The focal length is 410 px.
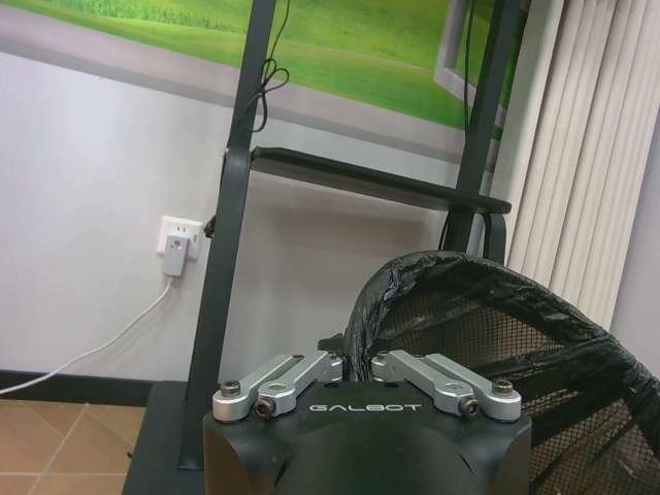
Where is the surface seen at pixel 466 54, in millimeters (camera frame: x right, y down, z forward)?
(328, -488, 986)

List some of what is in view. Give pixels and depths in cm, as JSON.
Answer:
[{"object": "bin", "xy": [495, 341], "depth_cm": 29.1}]

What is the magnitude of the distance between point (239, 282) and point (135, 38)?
0.55m

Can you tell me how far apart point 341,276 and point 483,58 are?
1.950 feet

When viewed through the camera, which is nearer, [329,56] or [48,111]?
[48,111]

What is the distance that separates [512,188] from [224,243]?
65.7cm

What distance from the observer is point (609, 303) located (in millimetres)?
1014

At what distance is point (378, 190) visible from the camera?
77.5 centimetres

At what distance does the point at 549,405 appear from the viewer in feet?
0.91

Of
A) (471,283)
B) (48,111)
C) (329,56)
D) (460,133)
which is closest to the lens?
(471,283)

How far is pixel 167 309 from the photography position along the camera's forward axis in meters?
0.90

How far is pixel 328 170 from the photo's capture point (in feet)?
2.13

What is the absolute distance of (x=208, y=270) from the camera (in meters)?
0.63

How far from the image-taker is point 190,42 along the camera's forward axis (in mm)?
838

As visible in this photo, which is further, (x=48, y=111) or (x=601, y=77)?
(x=601, y=77)

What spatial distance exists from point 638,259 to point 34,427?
1.39 metres

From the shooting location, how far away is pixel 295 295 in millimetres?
965

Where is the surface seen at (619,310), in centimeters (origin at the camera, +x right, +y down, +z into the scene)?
(73.7, 14.8, 103.5)
